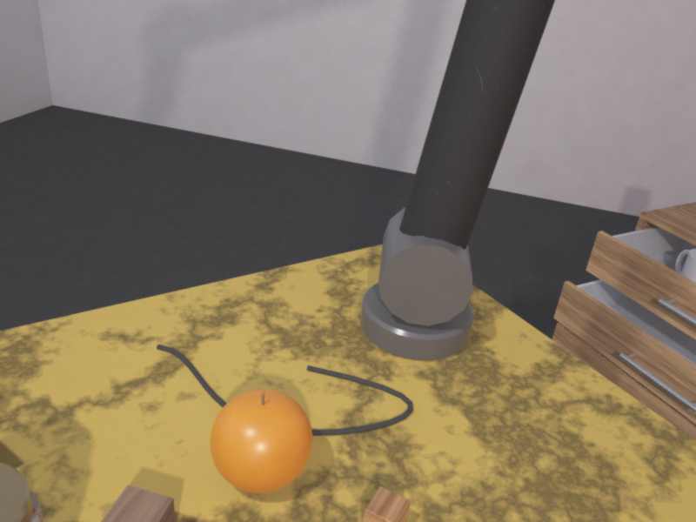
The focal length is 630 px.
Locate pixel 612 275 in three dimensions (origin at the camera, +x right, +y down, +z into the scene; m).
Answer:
(0.561, 0.031, 1.332)

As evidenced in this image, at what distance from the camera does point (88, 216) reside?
2435mm

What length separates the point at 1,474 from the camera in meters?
0.387

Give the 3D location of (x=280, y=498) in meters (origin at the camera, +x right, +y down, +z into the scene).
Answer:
(-0.055, 0.194, 0.512)

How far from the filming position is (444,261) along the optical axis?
635 millimetres

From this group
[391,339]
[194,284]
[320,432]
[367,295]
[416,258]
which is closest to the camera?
[320,432]

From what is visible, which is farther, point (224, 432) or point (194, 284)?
point (194, 284)

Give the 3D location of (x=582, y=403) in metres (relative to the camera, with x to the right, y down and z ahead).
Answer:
(0.243, 0.147, 0.650)

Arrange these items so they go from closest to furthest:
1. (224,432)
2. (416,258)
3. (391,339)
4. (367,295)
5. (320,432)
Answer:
1. (224,432)
2. (320,432)
3. (416,258)
4. (391,339)
5. (367,295)

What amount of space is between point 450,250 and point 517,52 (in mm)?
195

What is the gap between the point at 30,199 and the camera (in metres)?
2.517

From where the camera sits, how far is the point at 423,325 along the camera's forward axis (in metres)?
0.686

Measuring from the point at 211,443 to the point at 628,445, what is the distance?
393 mm

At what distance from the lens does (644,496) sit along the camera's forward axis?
54.8 cm

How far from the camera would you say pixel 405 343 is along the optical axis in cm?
67.6

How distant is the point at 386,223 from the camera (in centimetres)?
261.9

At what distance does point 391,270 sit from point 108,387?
0.302 metres

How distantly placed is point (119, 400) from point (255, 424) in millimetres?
184

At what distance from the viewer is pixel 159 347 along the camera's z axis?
0.661m

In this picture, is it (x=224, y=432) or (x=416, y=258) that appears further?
(x=416, y=258)

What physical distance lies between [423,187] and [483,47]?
0.478 feet

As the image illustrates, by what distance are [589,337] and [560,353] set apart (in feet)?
2.211

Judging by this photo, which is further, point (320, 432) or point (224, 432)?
point (320, 432)
